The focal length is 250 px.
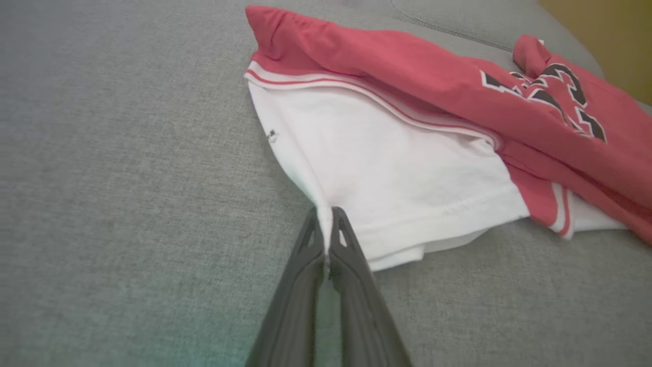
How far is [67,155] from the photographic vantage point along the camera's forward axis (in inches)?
4.39

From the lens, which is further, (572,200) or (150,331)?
(572,200)

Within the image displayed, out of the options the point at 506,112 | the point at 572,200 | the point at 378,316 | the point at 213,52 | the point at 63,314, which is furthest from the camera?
the point at 213,52

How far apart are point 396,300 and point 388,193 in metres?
0.049

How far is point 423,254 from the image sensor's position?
0.363ft

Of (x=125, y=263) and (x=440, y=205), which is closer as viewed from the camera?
(x=125, y=263)

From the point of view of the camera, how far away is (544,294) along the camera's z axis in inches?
4.76

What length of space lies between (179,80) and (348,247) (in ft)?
0.482

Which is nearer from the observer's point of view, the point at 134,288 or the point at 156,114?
the point at 134,288

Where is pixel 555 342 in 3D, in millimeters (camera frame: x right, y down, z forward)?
(108, 69, 111)

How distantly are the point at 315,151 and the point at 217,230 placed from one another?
0.200 ft

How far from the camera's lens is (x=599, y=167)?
0.423 feet

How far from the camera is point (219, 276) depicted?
10.0 centimetres

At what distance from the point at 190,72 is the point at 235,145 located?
69 millimetres

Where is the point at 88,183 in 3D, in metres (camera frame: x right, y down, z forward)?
(-0.107, -0.005, 0.107)

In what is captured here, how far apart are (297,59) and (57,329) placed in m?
0.171

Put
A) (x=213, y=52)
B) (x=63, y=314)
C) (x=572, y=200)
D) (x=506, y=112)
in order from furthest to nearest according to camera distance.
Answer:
(x=213, y=52) → (x=572, y=200) → (x=506, y=112) → (x=63, y=314)

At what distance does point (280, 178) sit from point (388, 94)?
8.6 centimetres

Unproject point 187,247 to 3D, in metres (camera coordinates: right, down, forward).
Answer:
(-0.058, 0.022, 0.103)

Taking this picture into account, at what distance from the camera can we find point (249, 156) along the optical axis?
0.129 metres

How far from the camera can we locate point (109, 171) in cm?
11.2

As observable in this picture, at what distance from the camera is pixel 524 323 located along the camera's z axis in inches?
4.44

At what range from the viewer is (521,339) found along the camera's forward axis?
0.109 metres
